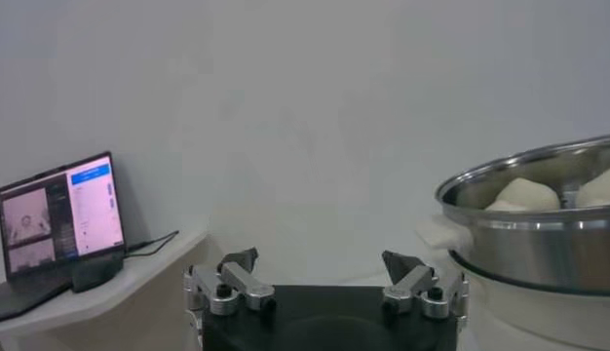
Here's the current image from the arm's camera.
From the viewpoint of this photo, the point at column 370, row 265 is 29.3 in away.
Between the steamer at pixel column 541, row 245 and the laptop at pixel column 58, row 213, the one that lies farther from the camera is the laptop.
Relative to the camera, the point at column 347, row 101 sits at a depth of 27.4 in.
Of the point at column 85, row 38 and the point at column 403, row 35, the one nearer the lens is the point at column 403, row 35.
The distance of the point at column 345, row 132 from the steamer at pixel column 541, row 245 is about 19.0 in.
